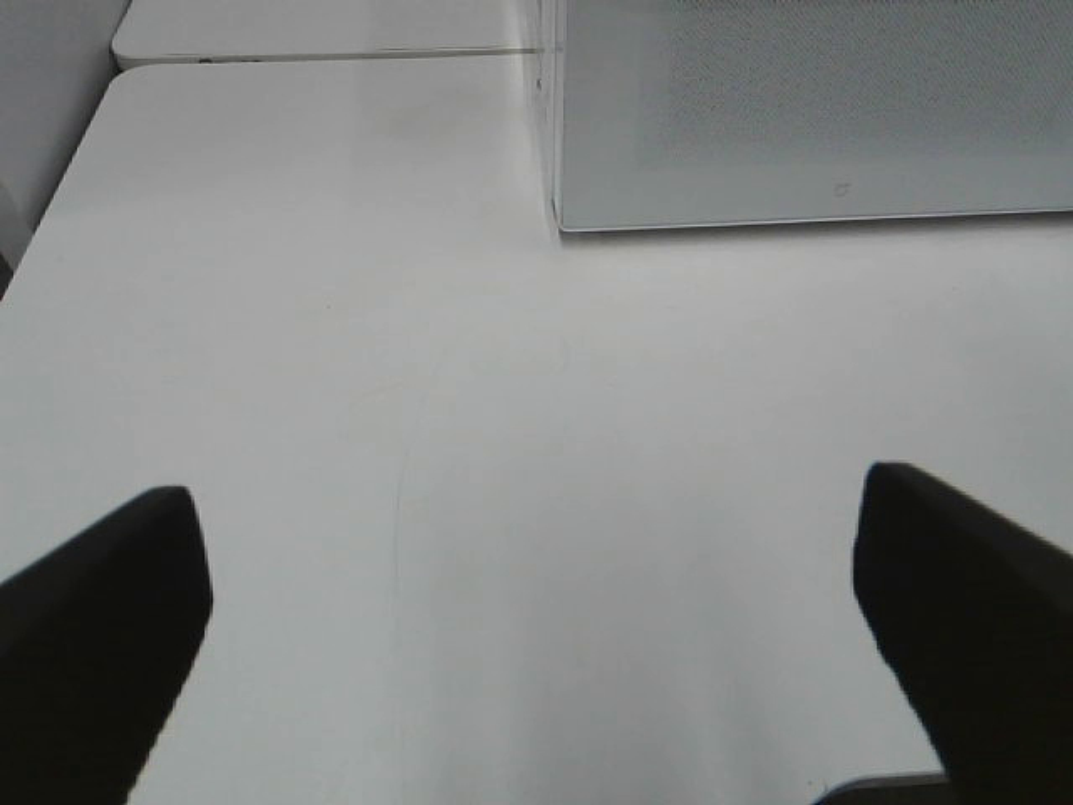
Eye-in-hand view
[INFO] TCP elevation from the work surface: 0.250 m
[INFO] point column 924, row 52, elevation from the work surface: 0.125 m
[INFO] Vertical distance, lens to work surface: 0.363 m
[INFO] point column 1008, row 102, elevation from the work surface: 0.091 m
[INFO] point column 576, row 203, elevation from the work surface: 0.040 m
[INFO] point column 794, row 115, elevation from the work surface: 0.090 m
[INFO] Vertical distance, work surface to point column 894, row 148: 0.064 m
